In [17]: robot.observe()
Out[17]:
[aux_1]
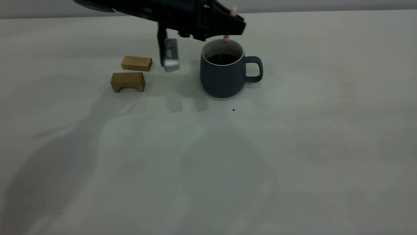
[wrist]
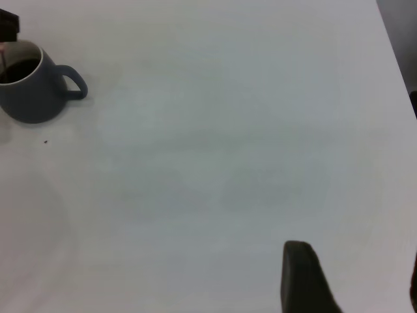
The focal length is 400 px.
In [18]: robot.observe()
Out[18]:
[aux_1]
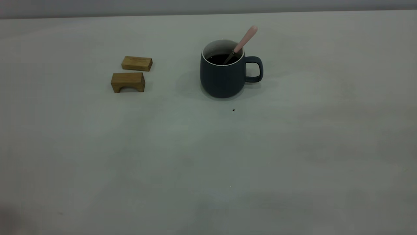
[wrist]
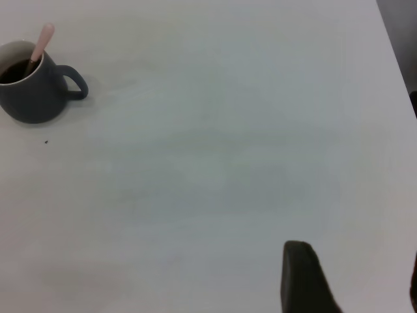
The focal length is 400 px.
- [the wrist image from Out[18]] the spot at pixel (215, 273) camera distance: 0.462 meters
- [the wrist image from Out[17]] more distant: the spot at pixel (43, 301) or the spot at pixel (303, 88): The spot at pixel (303, 88)
